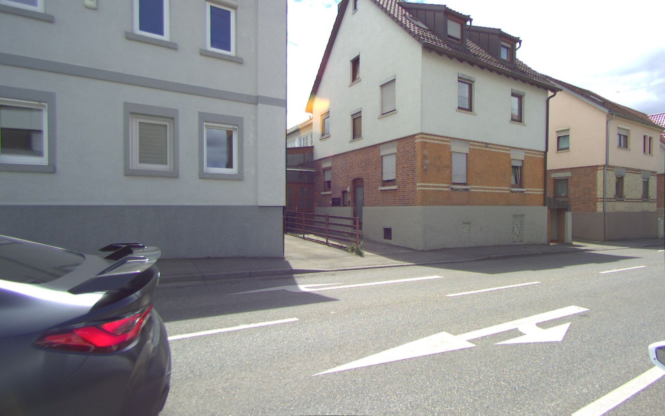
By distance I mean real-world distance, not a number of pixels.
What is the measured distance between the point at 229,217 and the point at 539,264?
9.16m

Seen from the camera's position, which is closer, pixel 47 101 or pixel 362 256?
pixel 47 101

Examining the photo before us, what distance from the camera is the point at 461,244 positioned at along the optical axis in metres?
14.2

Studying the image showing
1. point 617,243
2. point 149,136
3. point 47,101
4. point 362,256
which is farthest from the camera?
point 617,243

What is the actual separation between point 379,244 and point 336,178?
533 cm

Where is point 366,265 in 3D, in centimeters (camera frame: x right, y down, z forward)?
(85, 144, 933)

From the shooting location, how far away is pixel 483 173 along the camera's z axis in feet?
49.2

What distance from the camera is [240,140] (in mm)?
9425

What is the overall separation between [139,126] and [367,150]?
30.2 ft

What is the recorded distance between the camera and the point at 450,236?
45.3 ft

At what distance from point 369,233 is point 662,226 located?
28.7 metres

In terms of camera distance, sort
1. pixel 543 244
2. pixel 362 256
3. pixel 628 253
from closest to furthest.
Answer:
pixel 362 256, pixel 628 253, pixel 543 244

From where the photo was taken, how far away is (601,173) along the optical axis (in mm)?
20826

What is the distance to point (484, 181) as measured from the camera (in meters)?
15.0

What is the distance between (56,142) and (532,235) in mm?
18652

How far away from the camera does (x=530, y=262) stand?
10713 millimetres

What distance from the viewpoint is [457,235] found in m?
14.0

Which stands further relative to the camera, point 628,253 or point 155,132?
point 628,253

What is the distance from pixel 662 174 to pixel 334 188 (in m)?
29.1

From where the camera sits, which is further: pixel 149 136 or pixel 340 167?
pixel 340 167

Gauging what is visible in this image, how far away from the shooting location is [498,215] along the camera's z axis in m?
15.4

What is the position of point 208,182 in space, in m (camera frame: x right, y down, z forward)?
(-3.34, -0.72, 9.00)

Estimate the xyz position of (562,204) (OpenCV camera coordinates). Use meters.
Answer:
(12.35, -0.31, 18.53)
